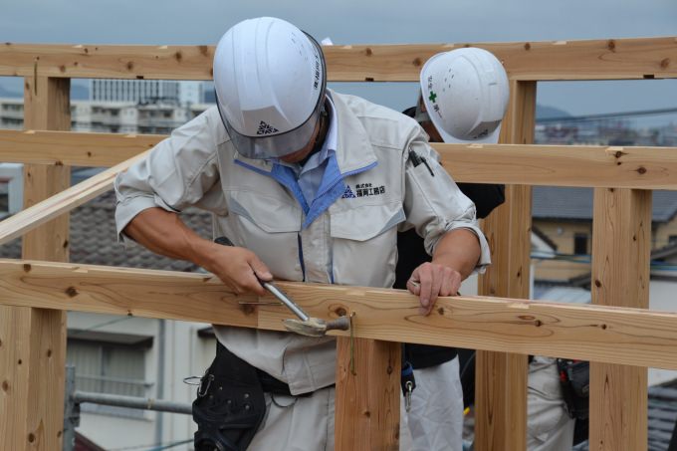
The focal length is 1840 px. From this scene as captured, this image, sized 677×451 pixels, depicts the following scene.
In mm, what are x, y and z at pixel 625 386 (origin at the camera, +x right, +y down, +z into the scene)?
(1040, 584, 6666)

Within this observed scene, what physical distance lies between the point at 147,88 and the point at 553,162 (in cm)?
6796

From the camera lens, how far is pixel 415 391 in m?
7.14

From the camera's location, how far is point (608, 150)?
7076 millimetres

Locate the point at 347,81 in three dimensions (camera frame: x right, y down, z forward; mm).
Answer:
(49, -745, 9510)

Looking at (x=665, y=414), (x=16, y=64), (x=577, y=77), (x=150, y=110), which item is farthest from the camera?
(x=150, y=110)

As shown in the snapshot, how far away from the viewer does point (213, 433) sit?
5366mm

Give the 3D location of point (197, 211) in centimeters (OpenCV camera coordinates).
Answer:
(-277, -27, 3615)

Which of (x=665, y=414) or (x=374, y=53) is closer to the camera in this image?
(x=374, y=53)

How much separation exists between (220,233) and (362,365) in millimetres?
1028

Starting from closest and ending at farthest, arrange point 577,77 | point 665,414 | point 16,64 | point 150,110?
point 577,77 → point 16,64 → point 665,414 → point 150,110

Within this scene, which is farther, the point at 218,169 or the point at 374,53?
the point at 374,53

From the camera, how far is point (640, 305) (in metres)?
7.01

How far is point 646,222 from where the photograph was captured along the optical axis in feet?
23.8

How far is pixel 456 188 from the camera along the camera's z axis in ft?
18.0

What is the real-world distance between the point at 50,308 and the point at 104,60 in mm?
4768

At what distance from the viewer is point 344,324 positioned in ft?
15.3

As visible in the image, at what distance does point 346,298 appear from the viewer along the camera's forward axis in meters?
4.72

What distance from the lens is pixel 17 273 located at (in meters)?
5.46

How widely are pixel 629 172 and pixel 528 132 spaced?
199cm

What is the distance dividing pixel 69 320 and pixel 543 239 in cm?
2264

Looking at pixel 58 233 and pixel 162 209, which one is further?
pixel 58 233

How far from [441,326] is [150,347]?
33.0 meters
